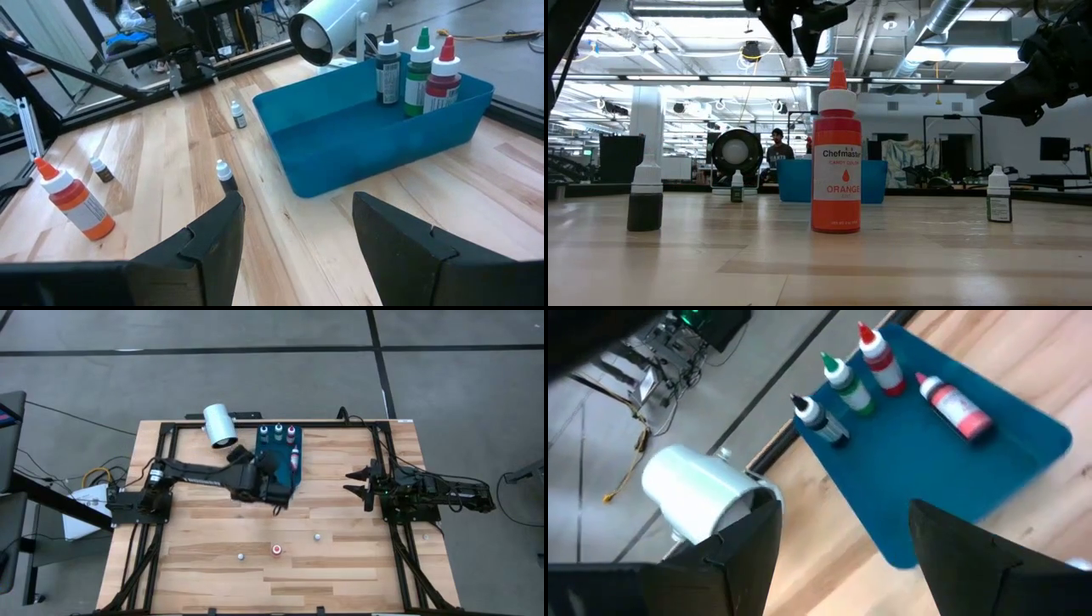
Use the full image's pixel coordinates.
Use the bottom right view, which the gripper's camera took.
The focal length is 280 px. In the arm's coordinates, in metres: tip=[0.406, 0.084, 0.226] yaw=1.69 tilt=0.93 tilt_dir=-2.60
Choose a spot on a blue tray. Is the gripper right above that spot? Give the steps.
Blue tray: at (931, 471)
Going straight down, the gripper lands at: (937, 570)
Gap right in the picture ≈ 0.014 m (as if seen from straight overhead; perspective puts the point's pixel left of the landing spot)
Gap up in the picture ≈ 0.110 m
Picture right, in the arm's axes = (cos(yaw), sin(yaw)) = (cos(1.69), sin(1.69)) = (-0.119, 0.993)
Picture up, in the arm's axes = (-sin(yaw), cos(yaw)) = (-0.993, -0.119)
Move = gap right · picture right + gap up · picture up = 0.014 · (-0.119, 0.993) + 0.110 · (-0.993, -0.119) = (-0.111, 0.001) m
New position = tip + move = (0.406, 0.084) + (-0.111, 0.001) = (0.295, 0.085) m
Distance to move = √((-0.111)² + 0.001²) = 0.111 m
Lined up (within 0.02 m)? 0.111 ≥ 0.02, so no
